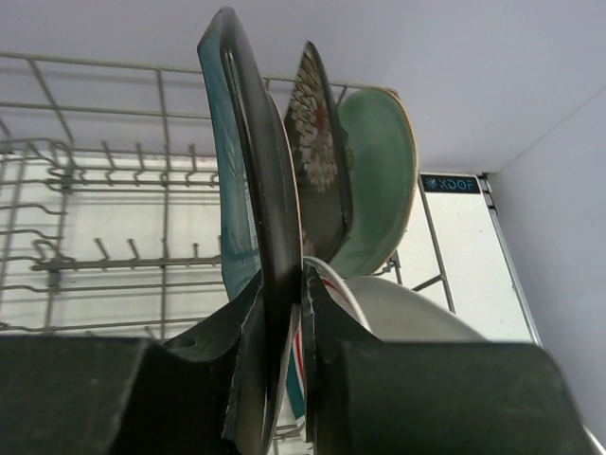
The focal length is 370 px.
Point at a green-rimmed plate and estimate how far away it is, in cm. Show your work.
Location: (373, 118)
Opposite edges: (371, 272), (380, 90)
Size in pixels = √((380 − 371)² + (272 − 90)²) = 182 px
Actual size ≈ 17.3 cm
Distance = focal length × actual size ÷ size in pixels = 370 × 17.3 ÷ 182 = 35.2 cm
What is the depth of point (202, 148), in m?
0.484
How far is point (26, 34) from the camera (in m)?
0.320
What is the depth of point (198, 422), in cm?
5.4
